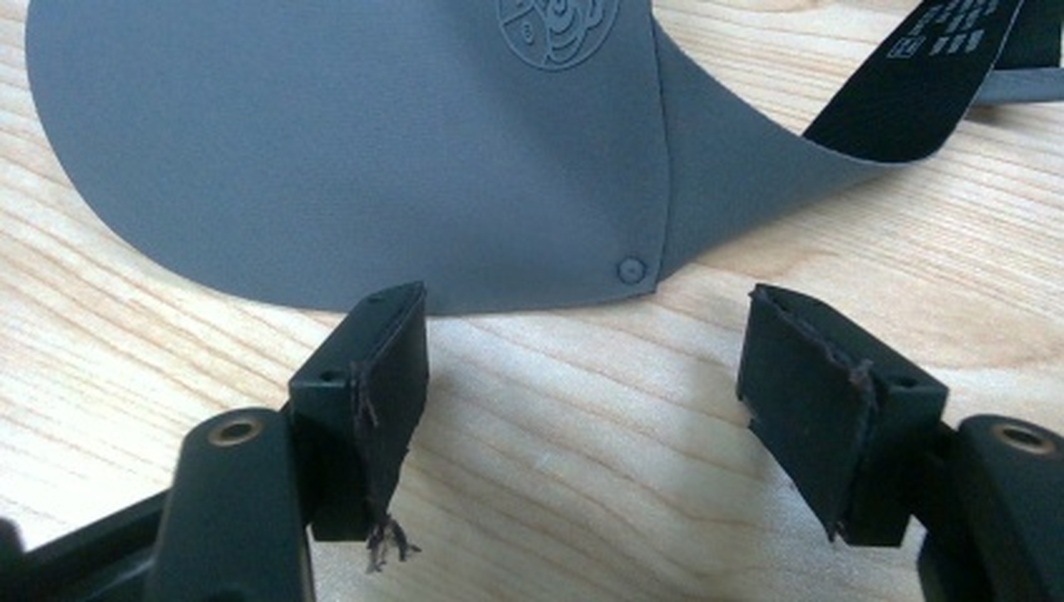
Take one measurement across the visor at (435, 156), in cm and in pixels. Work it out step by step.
Real span ≈ 19.0 cm
Edges: (61, 156), (927, 156)
Span in the image = 927 - 61 = 866 px
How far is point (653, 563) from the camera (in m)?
0.094
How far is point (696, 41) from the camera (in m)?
0.161
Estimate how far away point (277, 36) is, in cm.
10.6
